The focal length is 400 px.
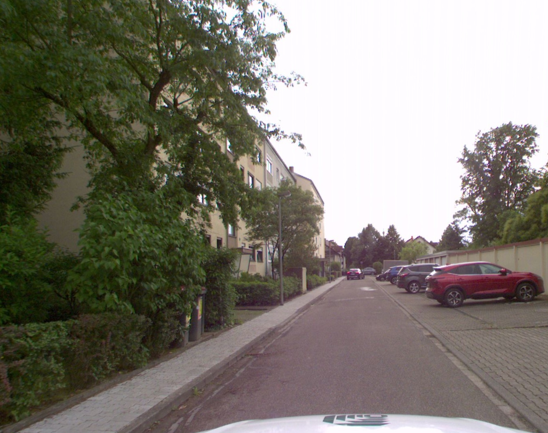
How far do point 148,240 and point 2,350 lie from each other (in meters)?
2.41

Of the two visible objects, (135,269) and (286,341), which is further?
(286,341)

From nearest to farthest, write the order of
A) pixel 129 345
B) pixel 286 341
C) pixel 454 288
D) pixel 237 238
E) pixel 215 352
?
1. pixel 129 345
2. pixel 215 352
3. pixel 286 341
4. pixel 454 288
5. pixel 237 238

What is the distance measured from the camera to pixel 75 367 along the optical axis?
4997mm

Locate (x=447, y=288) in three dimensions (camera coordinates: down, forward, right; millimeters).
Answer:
(2614, 13645, 6477)

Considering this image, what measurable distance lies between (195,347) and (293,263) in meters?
21.0

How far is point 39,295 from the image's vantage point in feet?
19.4

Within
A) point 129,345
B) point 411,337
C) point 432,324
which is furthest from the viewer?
point 432,324

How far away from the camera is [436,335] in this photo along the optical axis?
778cm

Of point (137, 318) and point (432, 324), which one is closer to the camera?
point (137, 318)

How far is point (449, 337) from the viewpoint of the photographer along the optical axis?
750cm

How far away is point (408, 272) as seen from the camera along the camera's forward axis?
71.6 feet

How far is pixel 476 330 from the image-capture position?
8.09 m

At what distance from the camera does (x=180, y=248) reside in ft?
21.5

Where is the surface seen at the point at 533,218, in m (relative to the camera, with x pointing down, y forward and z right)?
(-0.02, 21.33, 15.53)

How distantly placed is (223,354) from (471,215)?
5857 centimetres

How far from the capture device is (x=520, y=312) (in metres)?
10.5

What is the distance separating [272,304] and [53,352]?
11245 millimetres

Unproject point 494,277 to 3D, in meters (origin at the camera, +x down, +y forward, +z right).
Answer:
(2.13, 13.12, 8.06)

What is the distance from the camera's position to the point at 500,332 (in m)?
7.58

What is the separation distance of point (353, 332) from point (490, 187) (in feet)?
152

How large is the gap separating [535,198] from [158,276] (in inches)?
923
